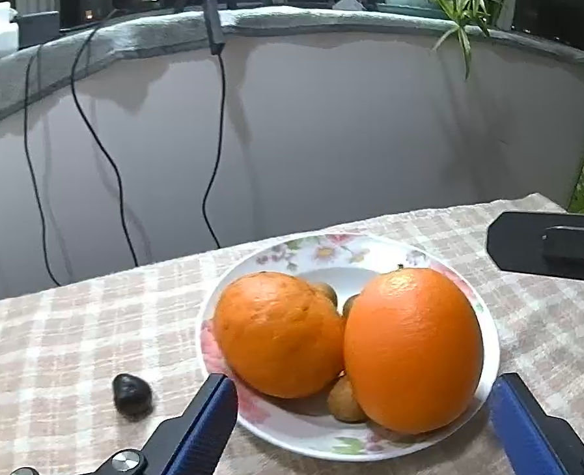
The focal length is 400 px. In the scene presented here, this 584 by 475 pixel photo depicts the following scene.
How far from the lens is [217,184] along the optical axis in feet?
1.691

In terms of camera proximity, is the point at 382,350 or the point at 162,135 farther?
the point at 162,135

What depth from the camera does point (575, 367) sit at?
0.217 m

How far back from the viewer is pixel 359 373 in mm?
161

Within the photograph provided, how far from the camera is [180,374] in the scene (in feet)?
0.781

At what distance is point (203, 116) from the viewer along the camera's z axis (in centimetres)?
46.1

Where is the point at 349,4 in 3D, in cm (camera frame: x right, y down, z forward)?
(12.9, -64.5, 96.3)

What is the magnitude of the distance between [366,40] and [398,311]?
414mm

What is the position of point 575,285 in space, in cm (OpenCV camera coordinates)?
(25.3, 3.9, 29.4)

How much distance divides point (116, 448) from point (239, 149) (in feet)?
1.255

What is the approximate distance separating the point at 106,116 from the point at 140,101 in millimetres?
45

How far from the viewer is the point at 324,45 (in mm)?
451

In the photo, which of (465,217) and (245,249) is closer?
(245,249)

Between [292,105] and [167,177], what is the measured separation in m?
0.178

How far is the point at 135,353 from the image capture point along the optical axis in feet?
0.829

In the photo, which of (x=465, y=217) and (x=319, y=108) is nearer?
(x=465, y=217)

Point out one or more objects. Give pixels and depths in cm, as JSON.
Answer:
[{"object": "floral white plate", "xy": [298, 431], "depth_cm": 17.7}]

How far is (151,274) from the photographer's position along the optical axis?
0.323 metres
